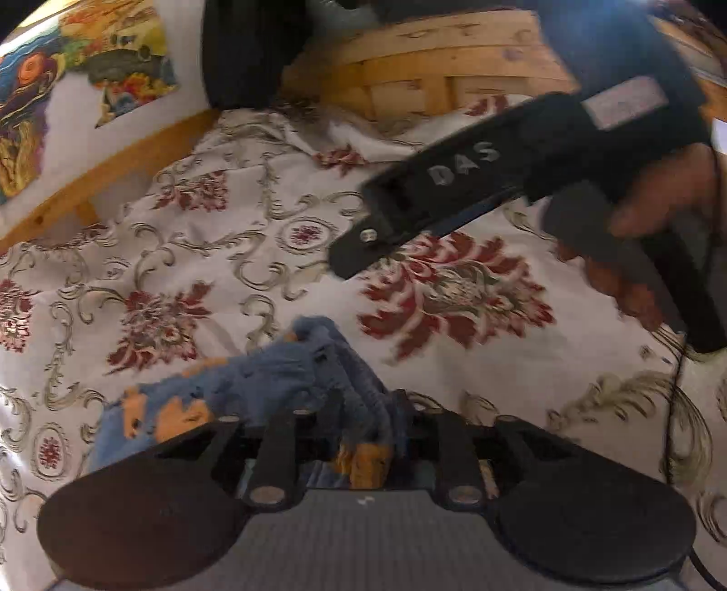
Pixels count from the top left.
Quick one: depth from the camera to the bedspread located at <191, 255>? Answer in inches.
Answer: 16.6in.
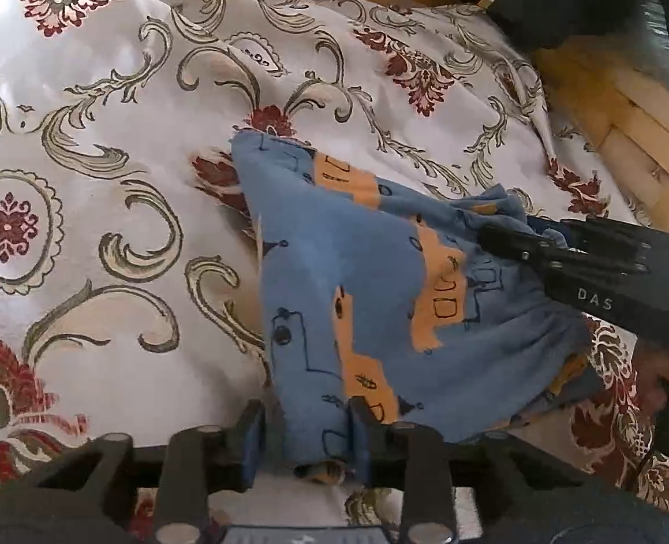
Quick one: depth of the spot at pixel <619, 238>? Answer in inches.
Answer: 9.3in.
